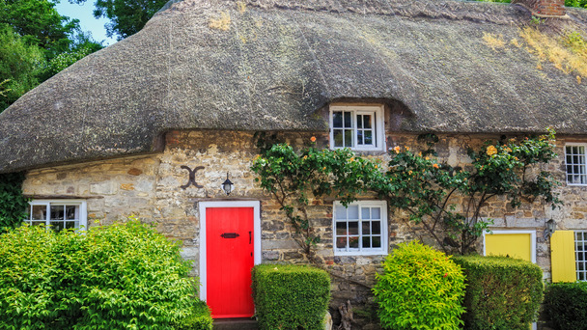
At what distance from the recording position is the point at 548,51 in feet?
34.6

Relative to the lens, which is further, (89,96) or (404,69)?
(404,69)

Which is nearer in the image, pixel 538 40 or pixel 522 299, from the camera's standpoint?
pixel 522 299

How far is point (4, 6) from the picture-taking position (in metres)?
17.3

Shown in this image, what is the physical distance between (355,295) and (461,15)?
7.43m

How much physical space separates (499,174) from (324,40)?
13.5ft

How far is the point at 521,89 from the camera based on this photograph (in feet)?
30.2

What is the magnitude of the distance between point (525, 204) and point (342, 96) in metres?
4.36

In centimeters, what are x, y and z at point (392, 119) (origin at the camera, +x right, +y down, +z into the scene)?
(178, -83, 822)

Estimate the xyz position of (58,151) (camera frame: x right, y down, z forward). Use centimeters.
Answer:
(-366, -20, 670)

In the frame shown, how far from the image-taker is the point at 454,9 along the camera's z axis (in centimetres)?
1138

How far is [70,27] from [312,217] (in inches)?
668

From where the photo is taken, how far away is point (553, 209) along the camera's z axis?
9.03m

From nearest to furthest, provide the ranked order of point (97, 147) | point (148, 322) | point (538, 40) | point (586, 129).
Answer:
point (148, 322)
point (97, 147)
point (586, 129)
point (538, 40)

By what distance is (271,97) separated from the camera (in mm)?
7639

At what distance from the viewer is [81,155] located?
6.66 m

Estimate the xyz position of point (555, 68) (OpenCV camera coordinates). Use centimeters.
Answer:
(563, -208, 1003)

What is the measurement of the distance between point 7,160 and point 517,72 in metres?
9.78

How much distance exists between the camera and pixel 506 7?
1187cm

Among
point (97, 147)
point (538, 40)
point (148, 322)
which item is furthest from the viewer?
point (538, 40)

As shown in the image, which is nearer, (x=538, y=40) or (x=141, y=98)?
(x=141, y=98)

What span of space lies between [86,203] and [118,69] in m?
2.40

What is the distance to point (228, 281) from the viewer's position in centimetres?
766
